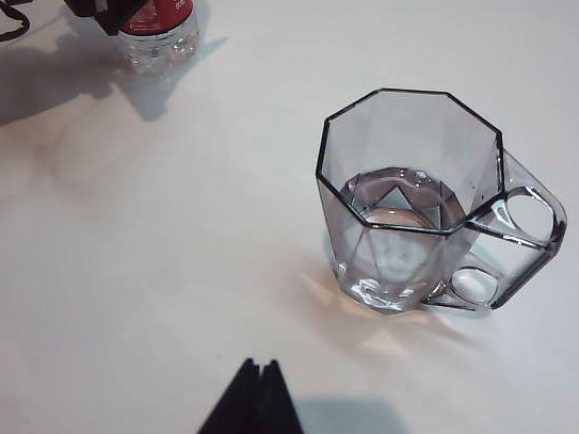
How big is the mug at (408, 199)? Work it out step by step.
Real size ≈ 9.5 cm
Opposite edges: (322, 203), (552, 195)
Size in the image = sqrt((552 - 322)^2 + (203 - 195)^2) = 230 px
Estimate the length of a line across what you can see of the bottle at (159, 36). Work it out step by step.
Real size ≈ 6.5 cm
Opposite edges: (130, 63), (192, 8)
Size in the image = sqrt((192 - 130)^2 + (63 - 8)^2) = 83 px
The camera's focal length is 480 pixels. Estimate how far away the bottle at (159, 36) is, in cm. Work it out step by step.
Distance = focal length * real size / size in the image = 480 * 6.5 / 83 = 37.6 cm
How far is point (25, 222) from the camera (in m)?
0.31
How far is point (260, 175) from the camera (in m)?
0.33
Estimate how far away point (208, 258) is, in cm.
29.3
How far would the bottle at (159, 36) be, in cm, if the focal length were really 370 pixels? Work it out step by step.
Distance = focal length * real size / size in the image = 370 * 6.5 / 83 = 29.0 cm
